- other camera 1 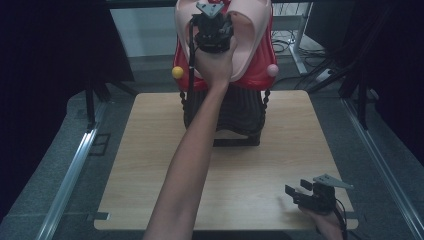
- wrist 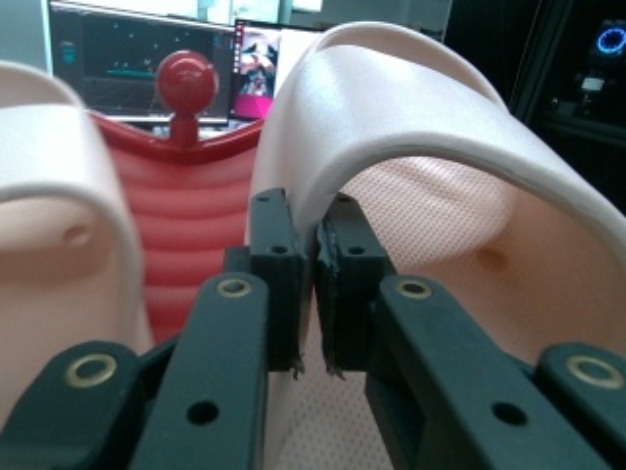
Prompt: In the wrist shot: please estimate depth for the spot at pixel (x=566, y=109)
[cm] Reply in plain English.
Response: It's about 117.1 centimetres away.

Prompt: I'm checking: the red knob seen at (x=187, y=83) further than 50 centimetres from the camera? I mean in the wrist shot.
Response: No

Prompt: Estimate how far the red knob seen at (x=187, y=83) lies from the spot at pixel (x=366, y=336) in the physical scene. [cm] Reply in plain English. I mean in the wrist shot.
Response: About 17.7 centimetres apart.

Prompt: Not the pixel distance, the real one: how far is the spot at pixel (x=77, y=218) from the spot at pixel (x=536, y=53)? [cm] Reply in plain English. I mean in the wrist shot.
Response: I'd say 127.7 centimetres.

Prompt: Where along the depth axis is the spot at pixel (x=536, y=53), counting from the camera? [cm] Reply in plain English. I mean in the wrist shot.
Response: 115.1 centimetres, roughly.

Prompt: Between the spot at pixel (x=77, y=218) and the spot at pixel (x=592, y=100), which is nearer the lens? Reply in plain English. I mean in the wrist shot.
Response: It looks like the spot at pixel (x=77, y=218) is nearer.

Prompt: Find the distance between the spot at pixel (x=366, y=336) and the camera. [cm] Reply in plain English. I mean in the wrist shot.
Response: Roughly 8.7 centimetres from the viewpoint.

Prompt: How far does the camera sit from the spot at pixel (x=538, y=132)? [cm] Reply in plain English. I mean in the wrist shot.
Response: It's 122.3 centimetres away.

